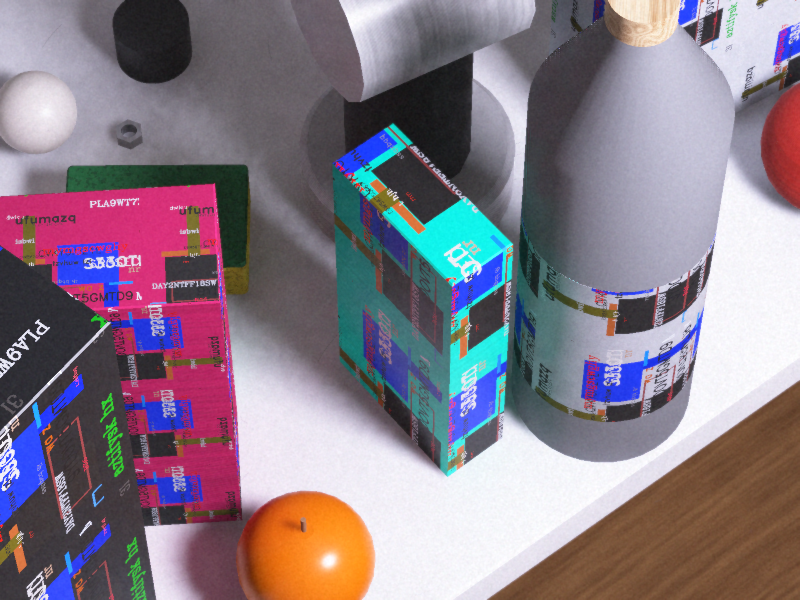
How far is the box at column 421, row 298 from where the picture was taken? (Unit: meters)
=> 1.31 metres
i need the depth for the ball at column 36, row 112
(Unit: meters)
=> 1.49 metres
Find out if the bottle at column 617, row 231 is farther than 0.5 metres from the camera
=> yes
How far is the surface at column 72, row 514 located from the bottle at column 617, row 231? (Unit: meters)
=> 0.26 metres
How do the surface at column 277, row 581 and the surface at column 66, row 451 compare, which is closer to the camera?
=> the surface at column 66, row 451
